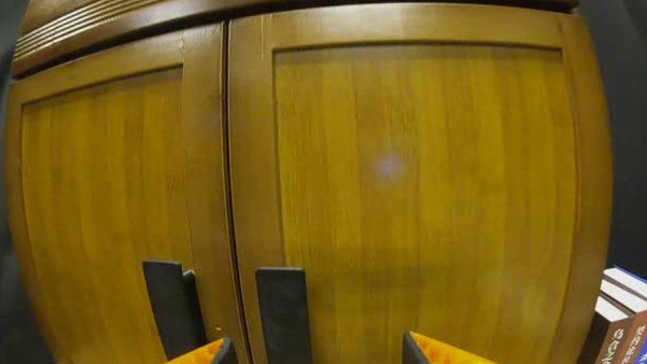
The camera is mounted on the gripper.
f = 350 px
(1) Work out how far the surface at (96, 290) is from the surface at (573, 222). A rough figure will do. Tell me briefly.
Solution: ~0.41m
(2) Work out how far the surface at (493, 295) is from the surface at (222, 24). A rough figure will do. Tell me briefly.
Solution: ~0.30m
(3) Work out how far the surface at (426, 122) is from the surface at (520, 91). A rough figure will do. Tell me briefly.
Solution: ~0.07m
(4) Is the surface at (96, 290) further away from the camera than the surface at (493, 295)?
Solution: yep
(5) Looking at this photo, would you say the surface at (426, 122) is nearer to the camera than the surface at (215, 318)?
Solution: yep
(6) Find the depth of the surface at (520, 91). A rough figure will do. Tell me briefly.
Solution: 0.20m or so.
